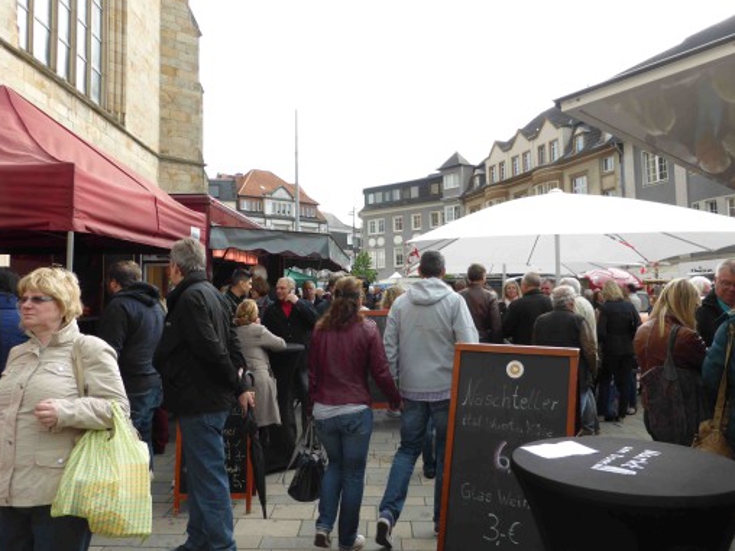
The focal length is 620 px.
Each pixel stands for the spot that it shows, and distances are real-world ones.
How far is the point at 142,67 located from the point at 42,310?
14.4 metres

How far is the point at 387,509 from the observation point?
13.4ft

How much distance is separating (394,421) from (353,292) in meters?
4.74

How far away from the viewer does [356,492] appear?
154 inches

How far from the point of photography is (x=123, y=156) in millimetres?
13948

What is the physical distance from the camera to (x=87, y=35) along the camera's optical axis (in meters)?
12.8

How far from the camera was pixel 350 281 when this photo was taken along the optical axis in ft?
13.5

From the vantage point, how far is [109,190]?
4664 millimetres

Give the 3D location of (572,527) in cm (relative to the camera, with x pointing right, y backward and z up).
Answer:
(65, -199, -80)

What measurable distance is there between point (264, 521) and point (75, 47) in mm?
11298

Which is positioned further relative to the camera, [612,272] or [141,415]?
[612,272]

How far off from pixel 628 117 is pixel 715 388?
5.14ft

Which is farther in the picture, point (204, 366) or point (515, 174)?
point (515, 174)

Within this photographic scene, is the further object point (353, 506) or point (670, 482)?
point (353, 506)

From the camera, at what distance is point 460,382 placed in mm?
3662

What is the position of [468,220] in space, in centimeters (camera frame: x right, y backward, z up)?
(97, -600, 53)

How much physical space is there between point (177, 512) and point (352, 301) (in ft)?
7.47

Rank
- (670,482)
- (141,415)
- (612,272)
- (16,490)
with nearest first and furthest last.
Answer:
(670,482) → (16,490) → (141,415) → (612,272)

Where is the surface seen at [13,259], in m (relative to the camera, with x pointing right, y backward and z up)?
(-4.89, -8.47, 0.22)

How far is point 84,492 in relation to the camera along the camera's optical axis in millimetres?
2307

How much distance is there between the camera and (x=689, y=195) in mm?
31584

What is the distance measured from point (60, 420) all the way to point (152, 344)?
2.74m

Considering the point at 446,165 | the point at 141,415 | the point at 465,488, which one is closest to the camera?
the point at 465,488
